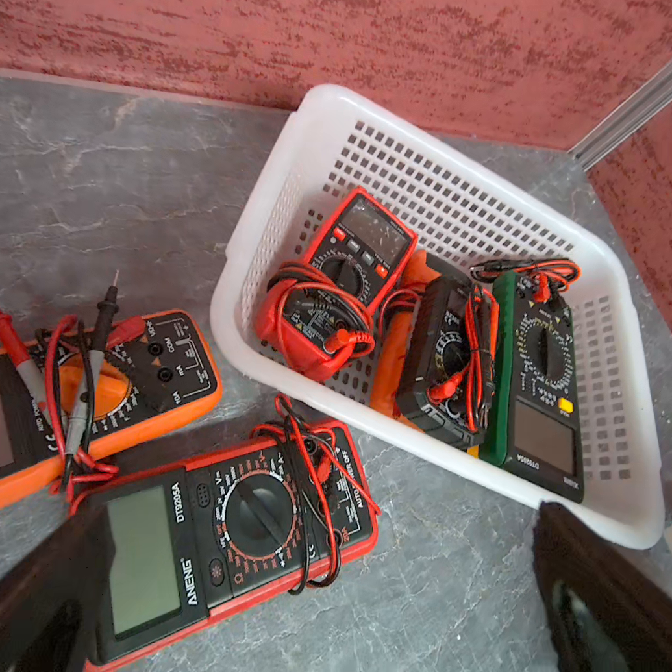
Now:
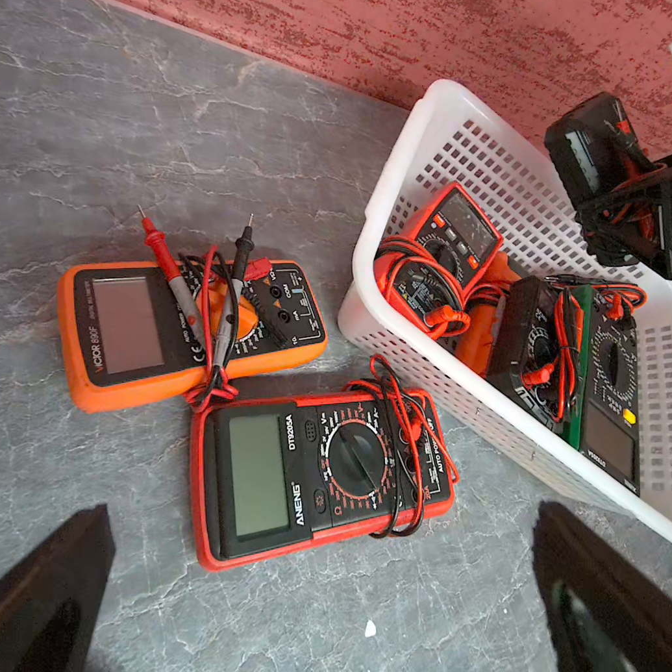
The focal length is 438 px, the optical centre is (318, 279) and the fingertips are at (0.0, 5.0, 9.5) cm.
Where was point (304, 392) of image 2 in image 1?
[206, 448]
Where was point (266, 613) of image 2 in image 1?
out of view
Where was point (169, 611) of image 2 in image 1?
out of view
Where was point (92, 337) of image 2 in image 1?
out of view
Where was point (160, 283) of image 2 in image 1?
[9, 370]
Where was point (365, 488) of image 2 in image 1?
[269, 546]
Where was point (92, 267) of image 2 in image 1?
out of view
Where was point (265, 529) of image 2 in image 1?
[150, 619]
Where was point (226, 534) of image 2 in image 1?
[102, 636]
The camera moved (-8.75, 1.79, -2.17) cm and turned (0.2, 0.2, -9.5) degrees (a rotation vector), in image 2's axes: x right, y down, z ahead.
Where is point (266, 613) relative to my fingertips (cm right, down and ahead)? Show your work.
Match in image 1: out of view, so can't triangulate
Estimated depth ≈ 27.1 cm
Right of the camera ≈ -3.2 cm
Down from the camera ≈ 19.4 cm
Offset = (right, down, depth) - fingertips = (-3.2, 19.4, 27.1) - (0.0, 5.0, 9.5) = (-3.2, 14.4, 17.6) cm
Is that point where the fingertips would close? no
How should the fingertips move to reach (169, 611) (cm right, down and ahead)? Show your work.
Match in image 1: out of view, so can't triangulate
Estimated depth ≈ 24.9 cm
Right of the camera ≈ -8.5 cm
Down from the camera ≈ 17.7 cm
Offset = (right, down, depth) - fingertips = (-8.5, 17.7, 24.9) - (0.0, 5.0, 9.5) = (-8.5, 12.7, 15.4) cm
Is that point where the fingertips would close? no
